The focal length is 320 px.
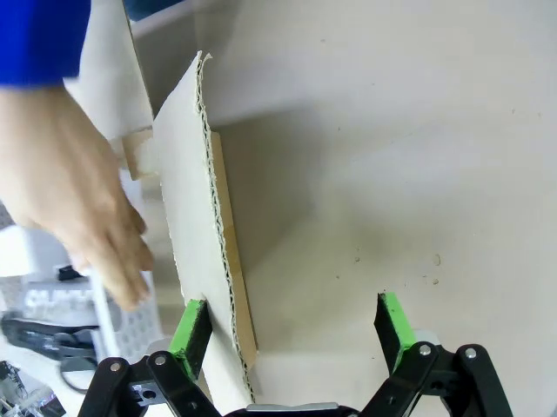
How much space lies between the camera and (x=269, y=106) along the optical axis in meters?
0.286

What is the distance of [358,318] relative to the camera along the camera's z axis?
30.0 centimetres

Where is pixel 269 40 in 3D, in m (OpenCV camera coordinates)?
(-0.010, -0.171, 0.273)

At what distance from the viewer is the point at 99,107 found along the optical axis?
0.699 ft

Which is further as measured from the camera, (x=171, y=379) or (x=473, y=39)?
(x=473, y=39)

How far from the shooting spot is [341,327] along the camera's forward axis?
0.307 metres

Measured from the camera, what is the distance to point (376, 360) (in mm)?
303

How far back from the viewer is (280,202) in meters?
0.300

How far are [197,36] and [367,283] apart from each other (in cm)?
31.0

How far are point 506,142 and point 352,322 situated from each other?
233mm

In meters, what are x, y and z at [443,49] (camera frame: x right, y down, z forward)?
(0.150, -0.153, 0.233)

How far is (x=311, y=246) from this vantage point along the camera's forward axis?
0.300 m

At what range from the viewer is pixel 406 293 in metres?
0.283

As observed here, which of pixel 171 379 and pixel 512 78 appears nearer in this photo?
pixel 171 379

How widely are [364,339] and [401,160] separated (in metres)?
0.183

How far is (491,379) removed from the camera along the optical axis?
74 millimetres

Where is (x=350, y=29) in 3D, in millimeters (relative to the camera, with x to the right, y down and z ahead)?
(66, -173, 252)

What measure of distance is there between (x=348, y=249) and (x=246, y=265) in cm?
10.5

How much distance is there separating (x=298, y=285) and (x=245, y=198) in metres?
0.101

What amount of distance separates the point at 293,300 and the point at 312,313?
0.076ft

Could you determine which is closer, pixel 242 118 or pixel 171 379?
pixel 171 379
